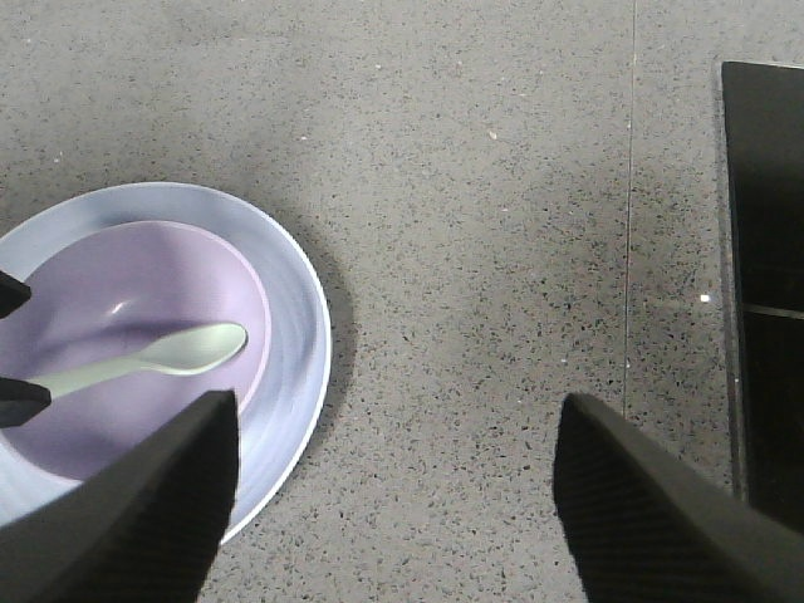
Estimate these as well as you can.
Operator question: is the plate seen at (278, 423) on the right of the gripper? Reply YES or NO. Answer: NO
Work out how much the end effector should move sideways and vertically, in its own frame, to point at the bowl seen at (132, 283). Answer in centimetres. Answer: In gripper coordinates, pointing the fingers straight at the bowl seen at (132, 283) calls for a shift of 14.7 cm left and 5.4 cm down.
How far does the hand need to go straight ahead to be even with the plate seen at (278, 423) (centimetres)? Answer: Looks like 17.4 cm.
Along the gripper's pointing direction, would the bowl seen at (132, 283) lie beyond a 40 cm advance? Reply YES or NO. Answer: NO
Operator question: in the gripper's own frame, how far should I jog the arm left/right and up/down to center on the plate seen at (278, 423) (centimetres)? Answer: The gripper should go 6.2 cm left and 11.4 cm down.
